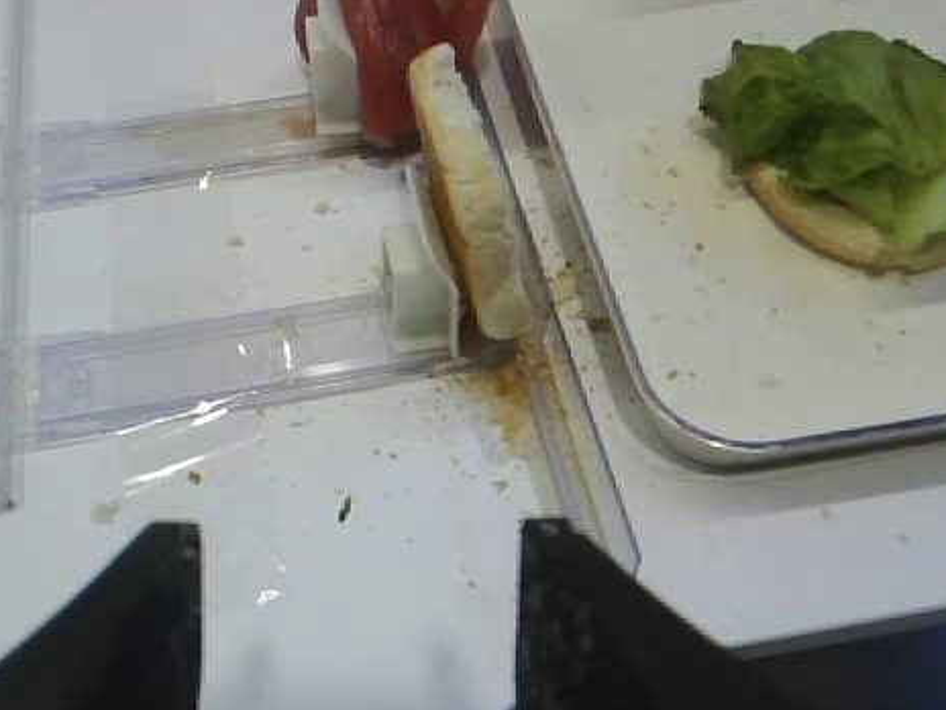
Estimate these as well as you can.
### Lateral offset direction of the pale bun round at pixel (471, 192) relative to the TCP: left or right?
right

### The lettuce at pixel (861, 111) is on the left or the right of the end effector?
right

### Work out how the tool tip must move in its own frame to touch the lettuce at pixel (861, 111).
17.8 cm to the right, 2.3 cm up, 25.2 cm forward

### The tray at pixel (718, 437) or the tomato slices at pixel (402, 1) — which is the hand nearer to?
tray

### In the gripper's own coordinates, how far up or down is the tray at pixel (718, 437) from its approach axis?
7.2 cm down

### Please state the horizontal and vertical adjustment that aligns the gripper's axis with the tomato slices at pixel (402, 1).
2.1 cm to the right, 5.8 cm up

